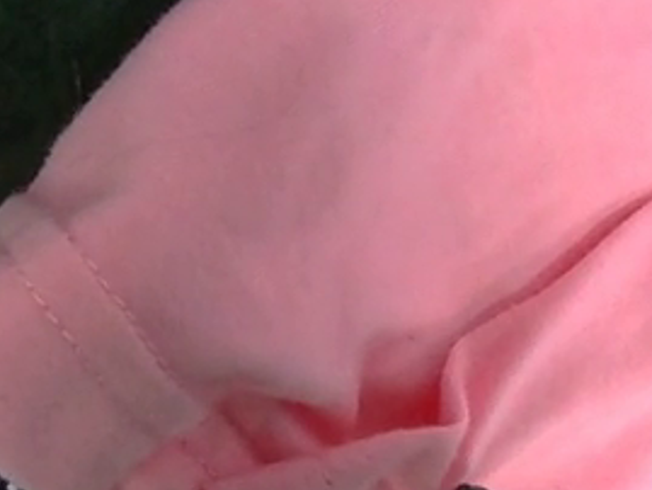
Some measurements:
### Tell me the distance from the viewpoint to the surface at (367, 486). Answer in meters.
About 0.140 m.

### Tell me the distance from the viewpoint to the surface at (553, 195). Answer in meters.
About 0.149 m.

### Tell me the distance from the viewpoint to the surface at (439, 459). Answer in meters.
About 0.144 m.

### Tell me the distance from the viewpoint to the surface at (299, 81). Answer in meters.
About 0.127 m.

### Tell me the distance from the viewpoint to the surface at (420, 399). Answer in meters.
About 0.149 m.

